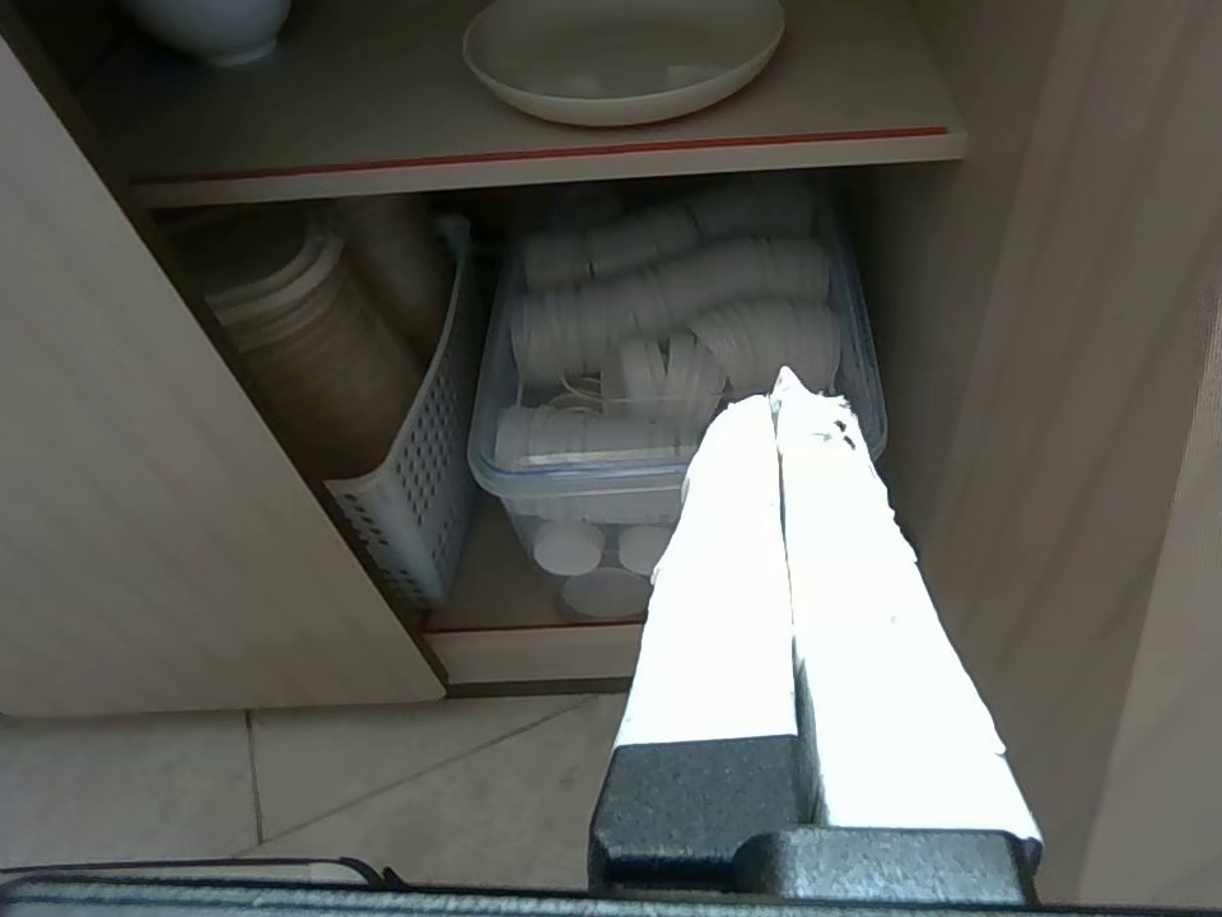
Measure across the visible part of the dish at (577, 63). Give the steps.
True size ~ 18.8 cm
Edges: (466, 63), (766, 63)
Apparent size = 766 - 466 = 300 px
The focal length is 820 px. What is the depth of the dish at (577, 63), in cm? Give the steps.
Distance from the camera = focal length * true size / apparent size = 820 * 18.8 / 300 = 51.4 cm
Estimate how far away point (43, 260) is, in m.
0.373
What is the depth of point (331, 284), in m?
0.588
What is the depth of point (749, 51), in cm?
53.0
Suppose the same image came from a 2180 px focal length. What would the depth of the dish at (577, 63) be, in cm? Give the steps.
Distance from the camera = focal length * true size / apparent size = 2180 * 18.8 / 300 = 136.6 cm
